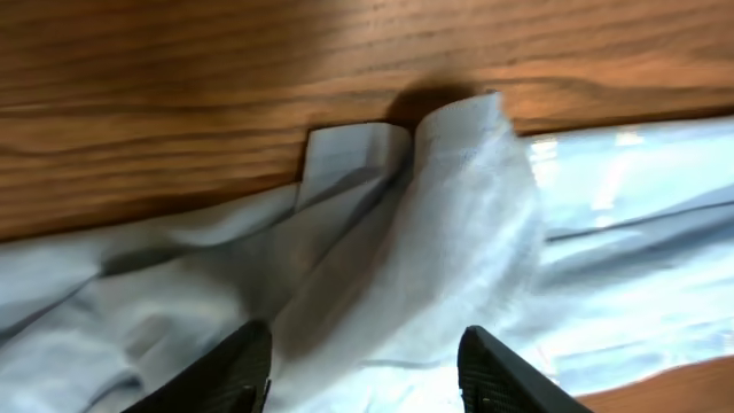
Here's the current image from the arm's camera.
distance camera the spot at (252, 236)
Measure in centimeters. Estimated at 14.3 centimeters.
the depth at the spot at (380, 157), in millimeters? Depth: 135 millimeters.
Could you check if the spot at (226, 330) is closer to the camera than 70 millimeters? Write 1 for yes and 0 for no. 0
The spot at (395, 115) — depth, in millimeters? Around 130 millimeters.
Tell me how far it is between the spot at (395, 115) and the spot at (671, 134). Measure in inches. About 4.4 inches.
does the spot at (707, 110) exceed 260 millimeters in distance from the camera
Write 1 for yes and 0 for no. 0
